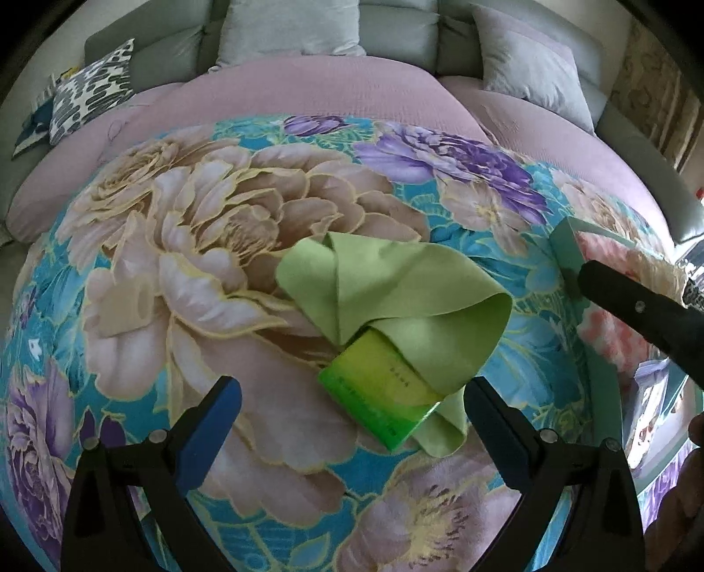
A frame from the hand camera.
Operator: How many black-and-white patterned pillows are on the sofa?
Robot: There is one black-and-white patterned pillow.
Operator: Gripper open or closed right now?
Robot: The gripper is open.
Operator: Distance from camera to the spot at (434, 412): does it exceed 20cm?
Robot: No.
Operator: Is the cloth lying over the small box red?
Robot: No, it's light green.
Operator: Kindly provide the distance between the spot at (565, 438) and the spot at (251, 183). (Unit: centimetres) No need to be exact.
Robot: ~30cm
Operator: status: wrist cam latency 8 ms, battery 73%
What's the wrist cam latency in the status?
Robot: The wrist cam latency is 8 ms.
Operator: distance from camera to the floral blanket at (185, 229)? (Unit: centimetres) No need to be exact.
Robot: About 16cm.
